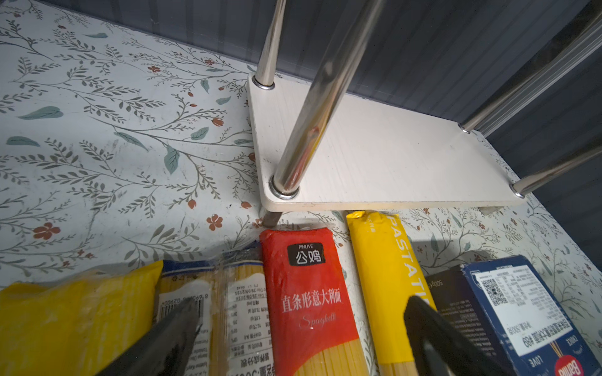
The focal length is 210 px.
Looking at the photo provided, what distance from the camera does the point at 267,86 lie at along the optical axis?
0.282 meters

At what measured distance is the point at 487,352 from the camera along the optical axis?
0.625 ft

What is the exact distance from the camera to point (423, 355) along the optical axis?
83 millimetres

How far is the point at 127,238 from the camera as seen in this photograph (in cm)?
19.0

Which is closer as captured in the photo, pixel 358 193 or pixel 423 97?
pixel 358 193

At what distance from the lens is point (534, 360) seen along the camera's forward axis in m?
0.185

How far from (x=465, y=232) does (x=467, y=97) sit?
0.477 meters

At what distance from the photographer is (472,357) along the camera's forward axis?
62 millimetres

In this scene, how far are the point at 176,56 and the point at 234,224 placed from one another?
0.302 m

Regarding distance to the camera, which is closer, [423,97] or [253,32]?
[253,32]

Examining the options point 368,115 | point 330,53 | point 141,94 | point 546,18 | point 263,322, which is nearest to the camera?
point 330,53

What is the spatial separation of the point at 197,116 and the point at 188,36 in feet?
0.748

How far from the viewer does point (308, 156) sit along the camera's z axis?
0.163 m

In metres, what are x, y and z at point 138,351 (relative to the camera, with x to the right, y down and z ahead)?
(-0.050, 0.046, 0.064)

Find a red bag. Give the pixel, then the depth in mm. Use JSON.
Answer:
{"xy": [306, 293], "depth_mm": 190}

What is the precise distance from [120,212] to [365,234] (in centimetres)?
26.0

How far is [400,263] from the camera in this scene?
24.8 centimetres

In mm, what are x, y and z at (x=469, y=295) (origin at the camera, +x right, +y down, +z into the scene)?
(165, 100, 208)
